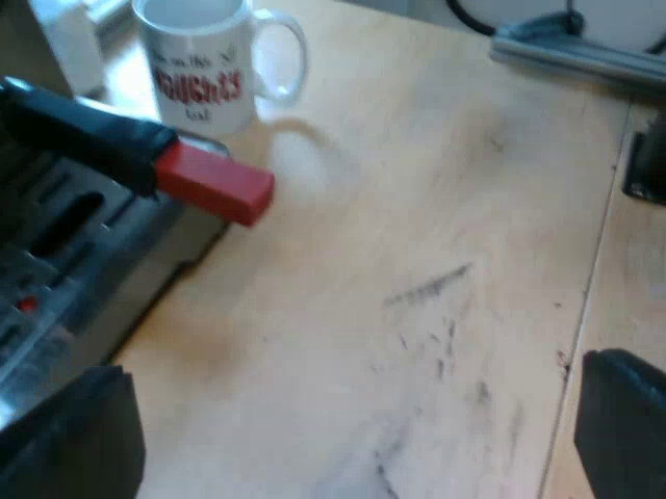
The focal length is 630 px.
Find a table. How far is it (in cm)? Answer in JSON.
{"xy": [438, 208], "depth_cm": 46.3}
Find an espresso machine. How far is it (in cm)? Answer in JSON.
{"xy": [42, 281], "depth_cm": 33.7}
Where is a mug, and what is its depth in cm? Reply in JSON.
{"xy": [203, 74], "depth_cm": 45.7}
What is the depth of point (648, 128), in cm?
49.4
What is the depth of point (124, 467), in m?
0.112
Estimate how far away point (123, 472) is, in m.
0.112
